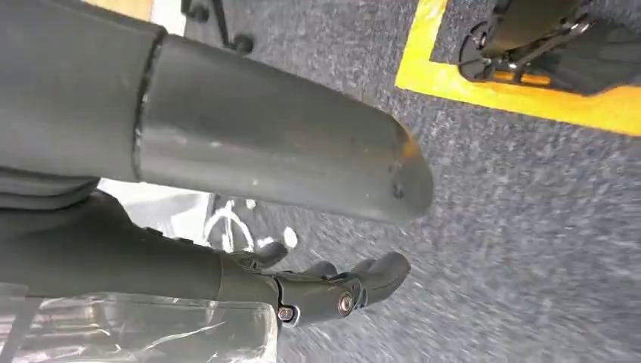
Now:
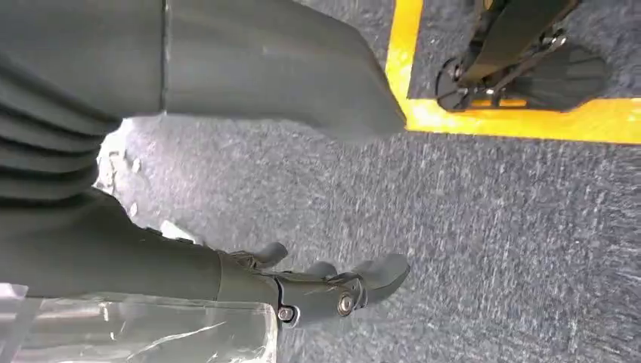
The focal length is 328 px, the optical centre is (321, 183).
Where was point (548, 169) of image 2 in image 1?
[558, 153]
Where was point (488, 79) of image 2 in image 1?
[513, 52]
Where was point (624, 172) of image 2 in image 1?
[633, 166]
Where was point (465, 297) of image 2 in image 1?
[453, 264]
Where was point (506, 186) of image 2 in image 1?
[513, 165]
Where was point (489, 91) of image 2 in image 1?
[512, 65]
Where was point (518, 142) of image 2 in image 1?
[533, 121]
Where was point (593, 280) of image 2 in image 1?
[575, 266]
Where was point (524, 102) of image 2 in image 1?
[547, 80]
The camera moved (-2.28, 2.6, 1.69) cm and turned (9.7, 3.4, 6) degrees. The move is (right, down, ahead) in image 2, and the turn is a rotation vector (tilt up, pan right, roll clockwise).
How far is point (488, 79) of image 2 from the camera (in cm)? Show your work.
Match in image 1: (513, 52)
Lens distortion: small
Corrected for the turn = (513, 52) rotated by (-9.7, -3.4, -6) degrees = (468, 99)
Disparity in x = 468 − 488 = -20 px
Pixels from centre = 468 − 321 = 147 px
Depth = (focal length × move right − pixels from centre × move ahead) / disparity = (328 × (-2.28) − 147 × 1.69) / (-20) = (-747.84 − 248.43) / (-20) = -996.27 / (-20) = 49.8 cm
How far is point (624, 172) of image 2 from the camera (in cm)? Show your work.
Match in image 1: (633, 166)
Lens distortion: small
Corrected for the turn = (633, 166) rotated by (-9.7, -3.4, -6) degrees = (597, 191)
Disparity in x = 597 − 624 = -27 px
Pixels from centre = 597 − 321 = 276 px
Depth = (focal length × move right − pixels from centre × move ahead) / disparity = (328 × (-2.28) − 276 × 1.69) / (-27) = (-747.84 − 466.44) / (-27) = -1214.28 / (-27) = 45.0 cm
